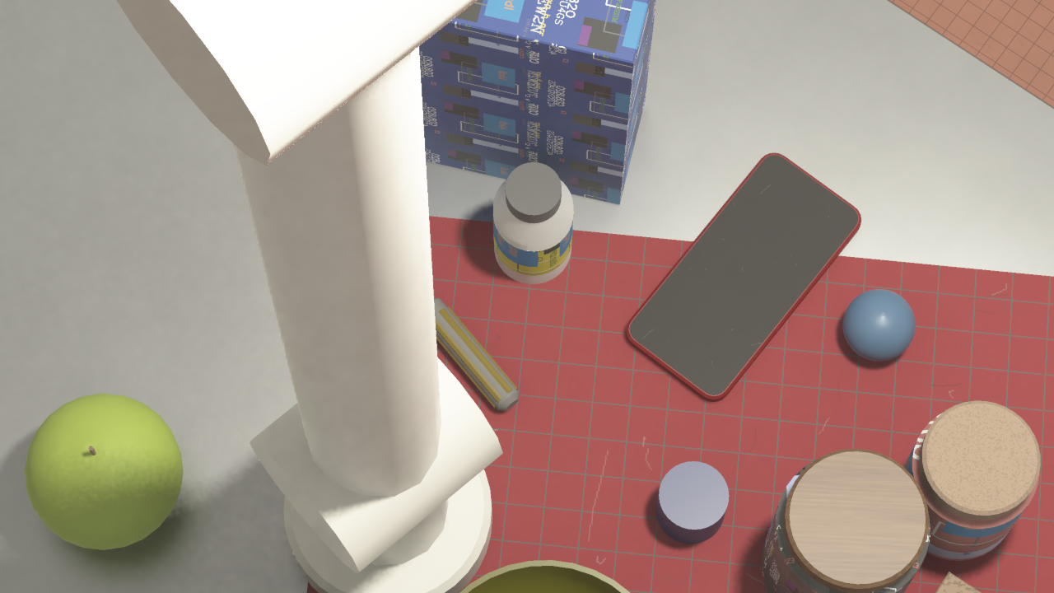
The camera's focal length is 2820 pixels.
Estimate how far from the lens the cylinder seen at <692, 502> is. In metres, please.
1.51
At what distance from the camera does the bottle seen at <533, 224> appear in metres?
1.51
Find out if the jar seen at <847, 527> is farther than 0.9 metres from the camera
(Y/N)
Y
